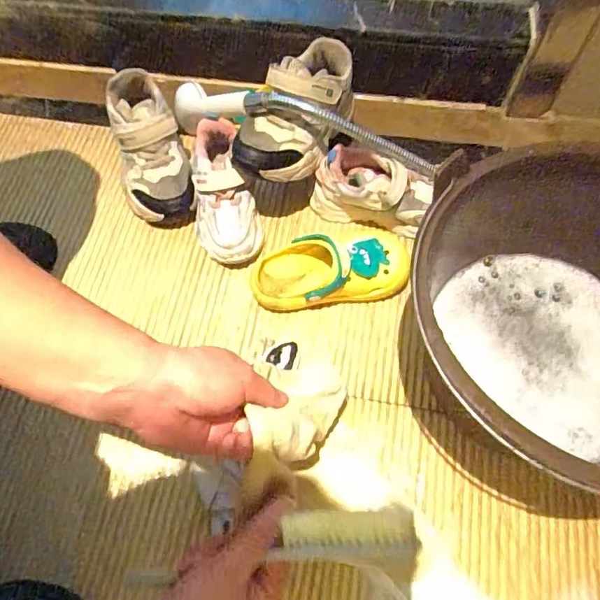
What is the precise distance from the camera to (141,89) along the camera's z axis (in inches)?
22.94

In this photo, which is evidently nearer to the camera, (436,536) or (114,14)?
(436,536)

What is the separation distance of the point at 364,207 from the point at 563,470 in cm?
33.7

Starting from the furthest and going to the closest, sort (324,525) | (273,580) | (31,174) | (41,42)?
(41,42)
(31,174)
(273,580)
(324,525)

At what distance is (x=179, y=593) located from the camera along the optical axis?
0.439 m

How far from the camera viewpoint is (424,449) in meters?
0.476

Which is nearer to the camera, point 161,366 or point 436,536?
point 161,366

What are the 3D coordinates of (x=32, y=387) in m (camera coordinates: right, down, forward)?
(-0.159, 0.052, 0.283)

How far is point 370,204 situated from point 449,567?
366mm

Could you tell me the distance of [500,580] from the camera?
1.391ft

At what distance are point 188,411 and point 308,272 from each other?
26.7 cm

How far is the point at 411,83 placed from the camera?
2.343 ft

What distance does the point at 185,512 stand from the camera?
0.467 m

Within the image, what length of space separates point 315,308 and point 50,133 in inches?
18.04

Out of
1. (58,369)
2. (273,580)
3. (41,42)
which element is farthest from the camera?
(41,42)

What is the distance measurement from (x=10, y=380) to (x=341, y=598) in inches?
13.14

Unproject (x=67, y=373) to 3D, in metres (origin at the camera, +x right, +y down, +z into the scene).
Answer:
(-0.138, 0.044, 0.283)

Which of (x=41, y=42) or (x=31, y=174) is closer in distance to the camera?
(x=31, y=174)

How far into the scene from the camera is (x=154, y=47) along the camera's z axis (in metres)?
0.688

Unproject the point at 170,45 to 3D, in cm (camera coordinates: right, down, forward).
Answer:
(-18.4, -36.3, 67.8)

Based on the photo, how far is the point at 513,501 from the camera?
0.453 metres

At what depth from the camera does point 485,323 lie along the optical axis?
0.474m

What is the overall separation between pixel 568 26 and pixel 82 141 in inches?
25.43
